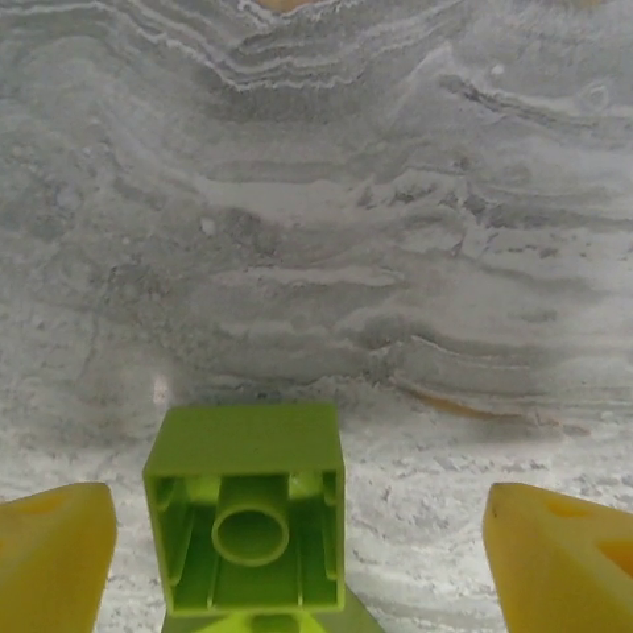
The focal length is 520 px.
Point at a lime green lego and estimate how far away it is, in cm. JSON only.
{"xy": [241, 480], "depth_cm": 8.8}
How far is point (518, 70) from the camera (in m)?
0.081
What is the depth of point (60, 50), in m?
0.080
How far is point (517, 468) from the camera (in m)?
0.109
